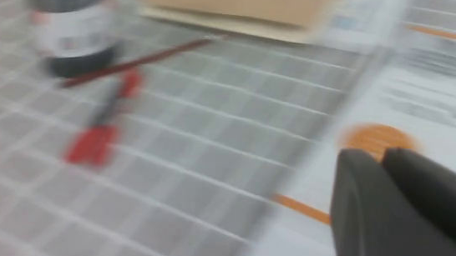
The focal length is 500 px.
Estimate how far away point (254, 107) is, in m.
0.461
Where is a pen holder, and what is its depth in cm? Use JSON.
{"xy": [74, 21], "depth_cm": 49.4}
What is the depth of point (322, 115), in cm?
44.3
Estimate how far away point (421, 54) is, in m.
0.437
